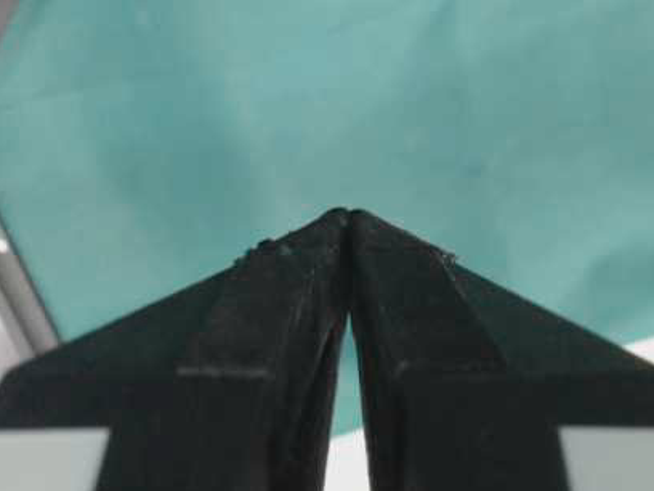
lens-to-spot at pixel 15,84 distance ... 17.0in
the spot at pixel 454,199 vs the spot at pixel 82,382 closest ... the spot at pixel 82,382
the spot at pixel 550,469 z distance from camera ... 3.4in
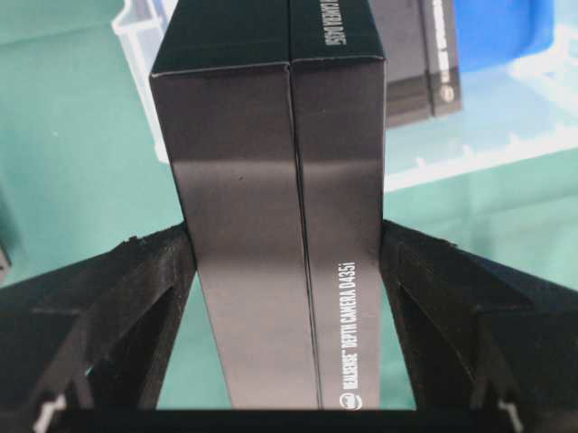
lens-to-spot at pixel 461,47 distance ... 18.2in
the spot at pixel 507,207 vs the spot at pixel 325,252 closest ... the spot at pixel 325,252
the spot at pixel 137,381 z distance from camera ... 5.0in
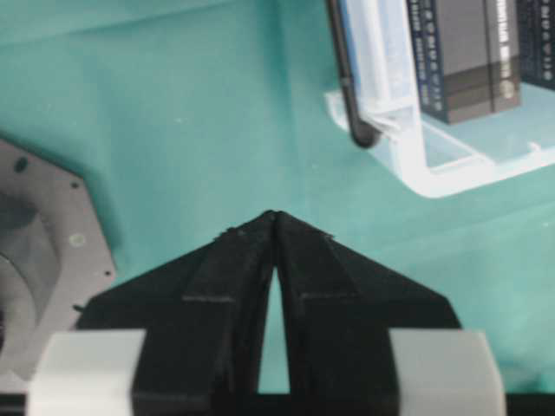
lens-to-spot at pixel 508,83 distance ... 14.0in
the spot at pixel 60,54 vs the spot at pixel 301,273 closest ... the spot at pixel 301,273
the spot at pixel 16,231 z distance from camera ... 16.5in
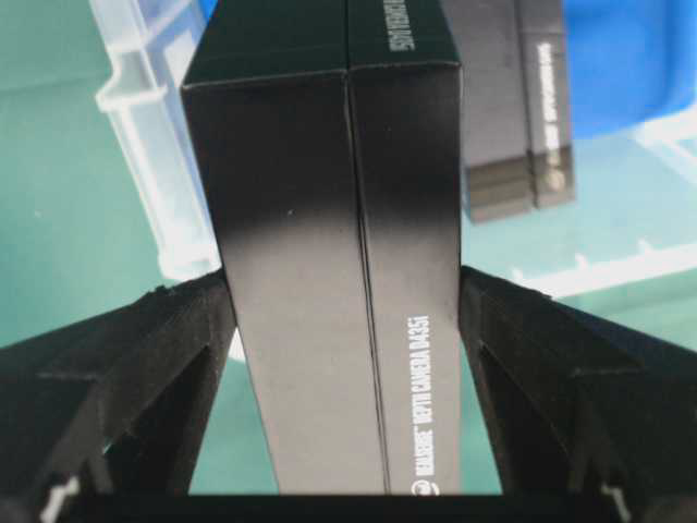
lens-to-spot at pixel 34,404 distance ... 3.6in
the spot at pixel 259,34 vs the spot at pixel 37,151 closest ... the spot at pixel 259,34
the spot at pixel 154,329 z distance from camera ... 4.6in
